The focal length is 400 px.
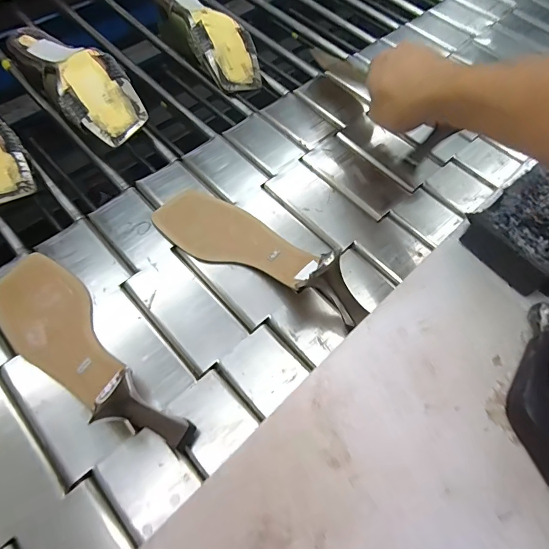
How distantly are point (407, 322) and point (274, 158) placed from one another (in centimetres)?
26.7

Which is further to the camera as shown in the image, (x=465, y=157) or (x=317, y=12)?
(x=317, y=12)

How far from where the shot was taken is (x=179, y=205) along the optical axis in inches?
16.96

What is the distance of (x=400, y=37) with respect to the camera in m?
0.630

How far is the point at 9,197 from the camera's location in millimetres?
427

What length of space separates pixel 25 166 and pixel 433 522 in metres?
0.501

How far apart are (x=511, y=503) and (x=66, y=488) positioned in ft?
1.069

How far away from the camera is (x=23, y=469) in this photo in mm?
314

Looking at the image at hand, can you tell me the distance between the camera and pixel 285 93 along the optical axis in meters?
0.546

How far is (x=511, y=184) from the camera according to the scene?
1.179ft

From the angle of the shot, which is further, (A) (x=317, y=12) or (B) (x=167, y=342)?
(A) (x=317, y=12)

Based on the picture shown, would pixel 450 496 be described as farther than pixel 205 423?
No

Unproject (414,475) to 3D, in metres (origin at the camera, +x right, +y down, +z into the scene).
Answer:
(0.097, 0.139, 0.274)

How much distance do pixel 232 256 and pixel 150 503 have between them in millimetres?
227

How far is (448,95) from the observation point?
1.088 ft

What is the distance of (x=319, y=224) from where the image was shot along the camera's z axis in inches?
17.24

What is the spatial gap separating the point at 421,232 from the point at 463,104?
15.5 cm

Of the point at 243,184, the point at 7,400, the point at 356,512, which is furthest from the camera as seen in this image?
the point at 243,184

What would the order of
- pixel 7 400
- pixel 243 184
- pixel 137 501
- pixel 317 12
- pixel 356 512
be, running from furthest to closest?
1. pixel 317 12
2. pixel 243 184
3. pixel 7 400
4. pixel 137 501
5. pixel 356 512

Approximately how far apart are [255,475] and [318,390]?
7.4 cm

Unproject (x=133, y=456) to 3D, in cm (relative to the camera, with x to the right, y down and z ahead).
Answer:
(-11.4, 14.7, 31.9)

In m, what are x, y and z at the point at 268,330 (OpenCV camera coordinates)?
(-0.006, 0.053, 0.378)

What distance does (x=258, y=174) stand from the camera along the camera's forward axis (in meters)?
0.471
